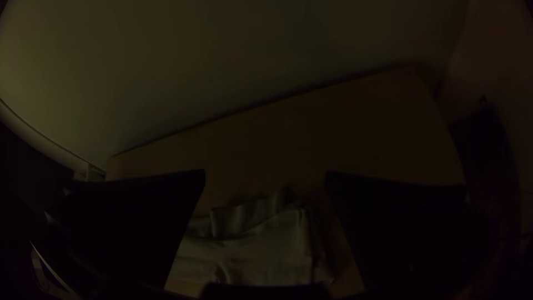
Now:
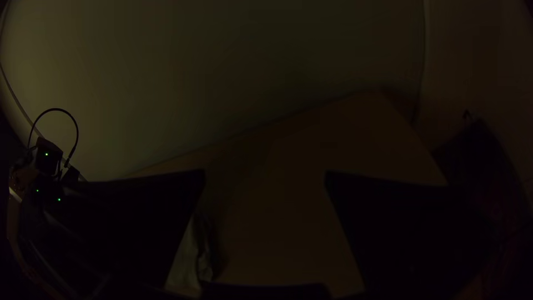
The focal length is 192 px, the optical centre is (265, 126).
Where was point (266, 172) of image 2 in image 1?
[281, 166]
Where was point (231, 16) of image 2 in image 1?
out of view
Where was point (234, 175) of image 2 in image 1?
[241, 165]
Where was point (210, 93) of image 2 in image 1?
[207, 62]
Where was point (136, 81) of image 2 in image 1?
[112, 58]
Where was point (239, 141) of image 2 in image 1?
[245, 119]
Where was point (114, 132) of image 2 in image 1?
[101, 114]
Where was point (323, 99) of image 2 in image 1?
[350, 70]
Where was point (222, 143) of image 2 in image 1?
[225, 120]
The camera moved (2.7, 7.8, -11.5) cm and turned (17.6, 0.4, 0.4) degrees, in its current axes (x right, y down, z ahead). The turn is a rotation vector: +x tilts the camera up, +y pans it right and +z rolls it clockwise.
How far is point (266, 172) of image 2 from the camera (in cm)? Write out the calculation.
In image 1: (281, 166)
Lens distortion: small
Without the rotation = (281, 166) rotated by (-17.6, -0.4, -0.4) degrees = (282, 234)
Disparity in y = 234 - 172 = 62 px
Pixels from centre = 234 - 126 = 108 px
Depth = (focal length * move down - pixels from centre * move ahead) / disparity = (192 * 7.8 - 108 * (-11.5)) / 62 = (1497.6 - (-1242)) / 62 = 2739.6 / 62 = 44.2 cm
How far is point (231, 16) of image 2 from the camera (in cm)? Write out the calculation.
In image 1: out of view, so can't triangulate
Estimated depth ~ 37.4 cm
